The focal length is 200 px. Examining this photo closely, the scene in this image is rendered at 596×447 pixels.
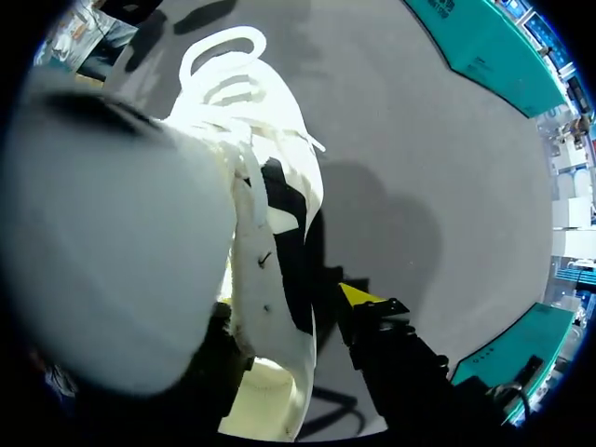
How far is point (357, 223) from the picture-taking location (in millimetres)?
156

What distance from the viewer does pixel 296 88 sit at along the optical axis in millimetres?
161

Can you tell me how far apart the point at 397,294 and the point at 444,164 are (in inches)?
5.36

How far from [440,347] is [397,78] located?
312 mm

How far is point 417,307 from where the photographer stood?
152mm

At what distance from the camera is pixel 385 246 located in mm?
155

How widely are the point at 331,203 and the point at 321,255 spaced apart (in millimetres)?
42

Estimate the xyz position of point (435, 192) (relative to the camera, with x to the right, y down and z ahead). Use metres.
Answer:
(0.126, -0.021, 0.156)

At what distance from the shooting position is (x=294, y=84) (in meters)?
0.161

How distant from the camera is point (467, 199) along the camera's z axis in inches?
6.14

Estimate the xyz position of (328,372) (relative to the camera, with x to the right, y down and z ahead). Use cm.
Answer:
(2.6, 15.8, 14.9)

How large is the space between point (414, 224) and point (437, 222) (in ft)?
0.090

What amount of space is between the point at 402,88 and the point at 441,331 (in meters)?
0.269

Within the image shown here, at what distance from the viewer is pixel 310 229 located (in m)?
0.155

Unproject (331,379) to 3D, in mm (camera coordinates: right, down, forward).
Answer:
(29, 170, 149)

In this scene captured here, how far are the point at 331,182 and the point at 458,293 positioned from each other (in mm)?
184

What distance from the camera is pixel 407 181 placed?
0.157 metres

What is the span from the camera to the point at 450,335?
149mm
